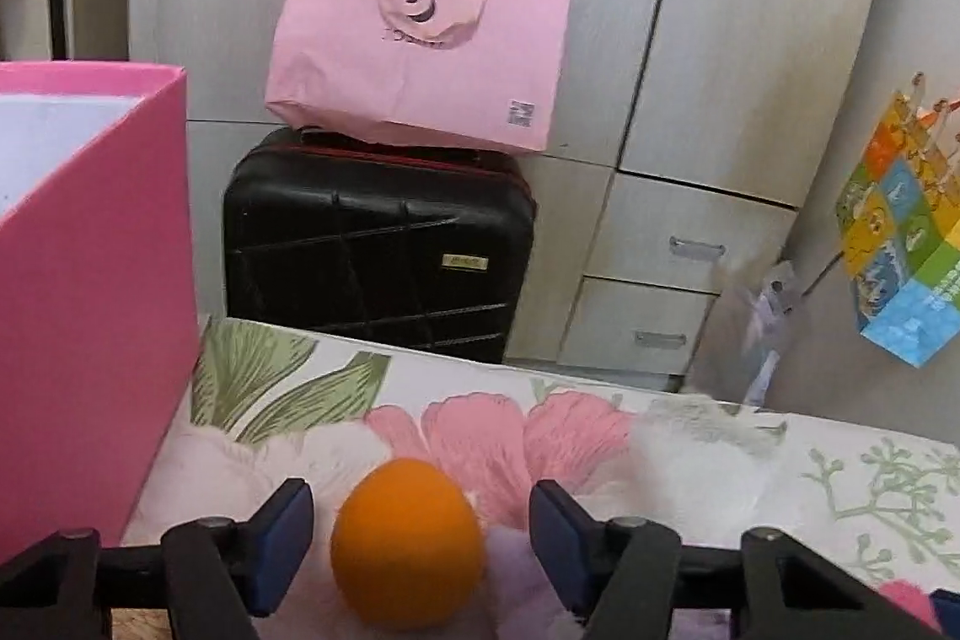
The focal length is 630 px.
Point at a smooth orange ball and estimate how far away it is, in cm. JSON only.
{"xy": [405, 546], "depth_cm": 14.7}
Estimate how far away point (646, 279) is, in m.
0.968
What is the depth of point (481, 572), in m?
0.157
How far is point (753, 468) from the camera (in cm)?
14.8
